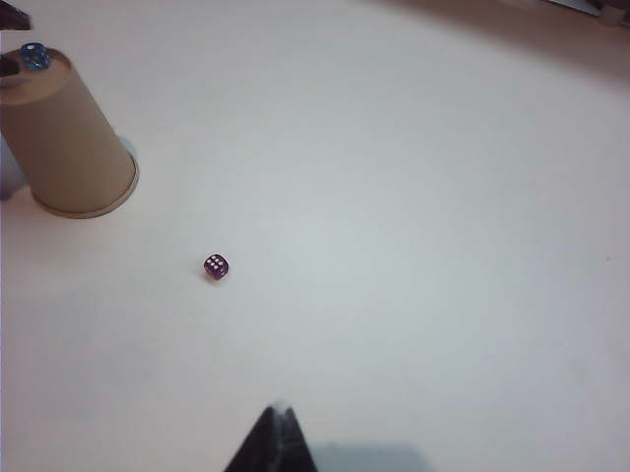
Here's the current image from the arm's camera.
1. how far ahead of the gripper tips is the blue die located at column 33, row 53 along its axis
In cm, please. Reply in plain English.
It's 21.6 centimetres.
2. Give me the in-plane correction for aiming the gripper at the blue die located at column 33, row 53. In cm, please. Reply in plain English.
You'd go 16.5 centimetres left and 3.5 centimetres up.
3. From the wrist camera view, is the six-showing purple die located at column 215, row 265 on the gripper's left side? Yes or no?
Yes
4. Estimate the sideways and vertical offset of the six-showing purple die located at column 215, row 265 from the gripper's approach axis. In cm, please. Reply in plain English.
Move the gripper 6.3 centimetres left and 8.7 centimetres down.
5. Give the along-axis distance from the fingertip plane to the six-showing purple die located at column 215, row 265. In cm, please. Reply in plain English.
It's 17.4 centimetres.
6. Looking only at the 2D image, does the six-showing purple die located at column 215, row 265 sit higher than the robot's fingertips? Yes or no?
Yes.
